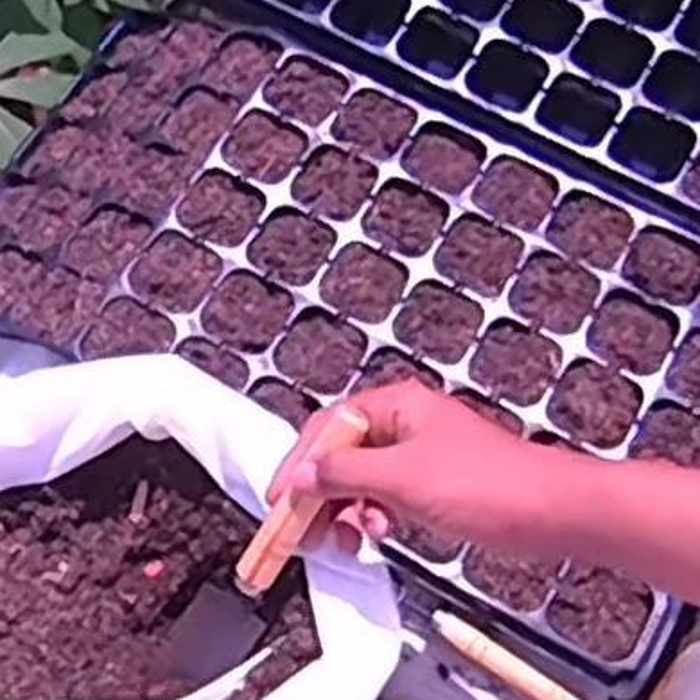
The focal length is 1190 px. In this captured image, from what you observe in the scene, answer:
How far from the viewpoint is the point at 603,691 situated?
0.65 metres

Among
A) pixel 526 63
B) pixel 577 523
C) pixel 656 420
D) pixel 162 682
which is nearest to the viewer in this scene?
pixel 577 523

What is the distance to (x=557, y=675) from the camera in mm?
657

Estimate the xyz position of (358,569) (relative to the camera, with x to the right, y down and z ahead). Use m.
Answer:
(0.004, 0.102, 0.562)

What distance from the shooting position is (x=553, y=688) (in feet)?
2.17

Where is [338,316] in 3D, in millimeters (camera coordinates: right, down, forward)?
(-7, -20, 721)

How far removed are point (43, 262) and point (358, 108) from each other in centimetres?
22.6

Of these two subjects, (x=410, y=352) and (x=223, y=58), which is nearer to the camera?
(x=410, y=352)

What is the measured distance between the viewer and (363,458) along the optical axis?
1.687 ft

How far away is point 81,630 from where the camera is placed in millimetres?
573

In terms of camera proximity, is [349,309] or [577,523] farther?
[349,309]

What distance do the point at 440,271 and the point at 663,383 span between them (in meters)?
0.15

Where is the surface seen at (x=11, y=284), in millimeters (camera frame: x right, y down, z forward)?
(-214, -42, 750)

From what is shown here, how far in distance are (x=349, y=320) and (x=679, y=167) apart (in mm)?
235

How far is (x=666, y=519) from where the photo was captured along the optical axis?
0.49 m

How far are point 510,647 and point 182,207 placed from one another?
0.33 meters

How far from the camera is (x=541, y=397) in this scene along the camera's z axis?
69.4cm

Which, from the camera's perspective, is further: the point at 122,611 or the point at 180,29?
the point at 180,29

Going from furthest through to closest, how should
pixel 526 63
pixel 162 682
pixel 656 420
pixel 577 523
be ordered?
1. pixel 526 63
2. pixel 656 420
3. pixel 162 682
4. pixel 577 523

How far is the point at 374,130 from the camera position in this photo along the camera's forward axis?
0.77 metres

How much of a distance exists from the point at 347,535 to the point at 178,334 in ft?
0.68

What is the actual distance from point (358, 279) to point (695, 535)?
30.4 cm

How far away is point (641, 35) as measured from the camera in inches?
30.53
